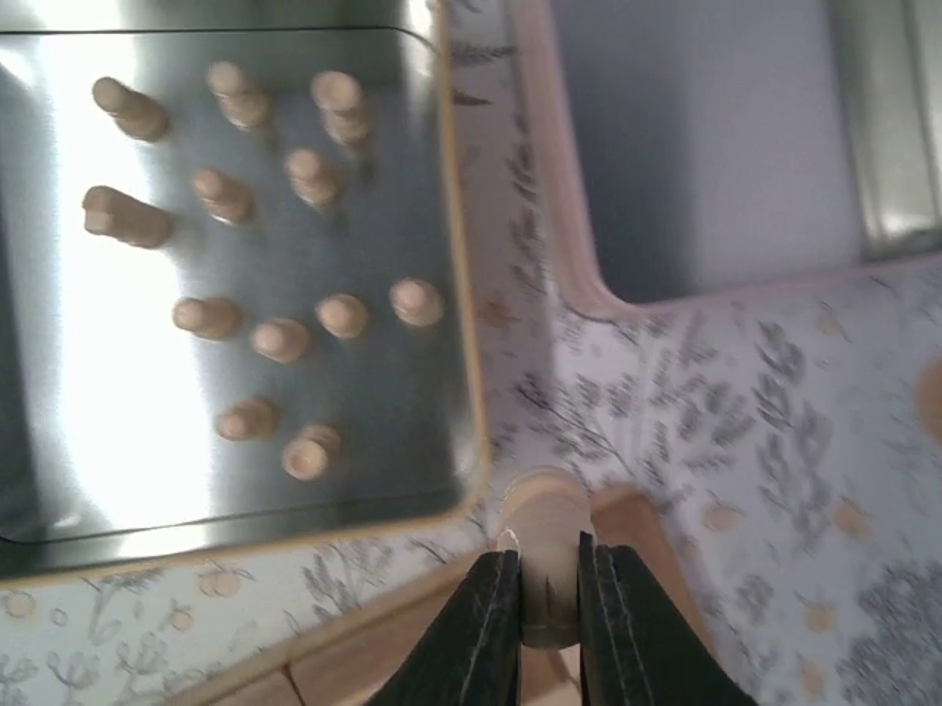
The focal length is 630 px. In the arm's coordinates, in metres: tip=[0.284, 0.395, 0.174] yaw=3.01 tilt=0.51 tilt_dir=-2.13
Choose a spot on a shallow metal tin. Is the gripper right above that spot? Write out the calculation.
Shallow metal tin: at (84, 477)
Spot straight below the gripper: (561, 583)
Offset right in the picture ≈ -0.142 m
Offset up in the picture ≈ -0.006 m (measured in the arm's xy plane; from this camera angle, the point appears above the landing spot)
Picture right, in the arm's axes = (cos(yaw), sin(yaw)) = (cos(3.01), sin(3.01)) = (-0.991, 0.131)
Picture up, in the arm's axes = (-sin(yaw), cos(yaw)) = (-0.131, -0.991)
Move = offset right · picture right + offset up · picture up = -0.142 · (-0.991, 0.131) + (-0.006) · (-0.131, -0.991) = (0.142, -0.013) m
Target = tip + move = (0.284, 0.395) + (0.142, -0.013) = (0.426, 0.382) m
Distance to move = √(0.142² + (-0.013)²) = 0.143 m
Lined up (within 0.02 m)? 0.143 ≥ 0.02, so no
